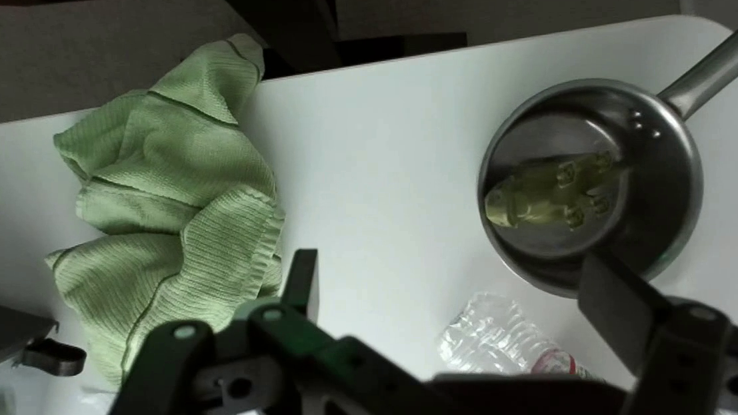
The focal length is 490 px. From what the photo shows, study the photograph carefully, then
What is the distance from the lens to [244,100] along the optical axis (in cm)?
40.8

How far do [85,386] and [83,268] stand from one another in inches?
5.92

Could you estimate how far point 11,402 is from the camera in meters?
0.39

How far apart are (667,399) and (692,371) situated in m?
0.01

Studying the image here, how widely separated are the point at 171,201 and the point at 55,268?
100 mm

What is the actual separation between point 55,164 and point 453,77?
1.163 feet

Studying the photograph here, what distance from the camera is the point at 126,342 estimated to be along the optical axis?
36.1 centimetres

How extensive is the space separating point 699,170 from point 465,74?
0.18 m

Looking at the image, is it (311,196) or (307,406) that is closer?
(307,406)

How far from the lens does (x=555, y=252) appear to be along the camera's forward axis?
1.403ft

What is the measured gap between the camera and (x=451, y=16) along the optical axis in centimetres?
111.0

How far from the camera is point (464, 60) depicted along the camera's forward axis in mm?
411

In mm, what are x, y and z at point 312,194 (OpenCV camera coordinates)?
(-50, -11, 427)

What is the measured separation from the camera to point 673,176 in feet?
1.17

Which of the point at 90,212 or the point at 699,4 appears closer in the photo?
the point at 90,212

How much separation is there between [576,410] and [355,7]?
3.747 ft

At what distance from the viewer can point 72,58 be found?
1.14m

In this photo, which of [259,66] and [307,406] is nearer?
[307,406]

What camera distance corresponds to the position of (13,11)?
112.9 cm

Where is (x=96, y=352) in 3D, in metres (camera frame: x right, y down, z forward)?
(-0.219, 0.117, 0.388)

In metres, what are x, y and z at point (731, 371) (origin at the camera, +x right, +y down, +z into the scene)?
(0.083, 0.037, 0.113)

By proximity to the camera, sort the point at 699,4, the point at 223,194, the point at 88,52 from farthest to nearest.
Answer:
1. the point at 88,52
2. the point at 699,4
3. the point at 223,194

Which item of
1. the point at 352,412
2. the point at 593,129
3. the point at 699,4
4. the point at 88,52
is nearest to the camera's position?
the point at 352,412
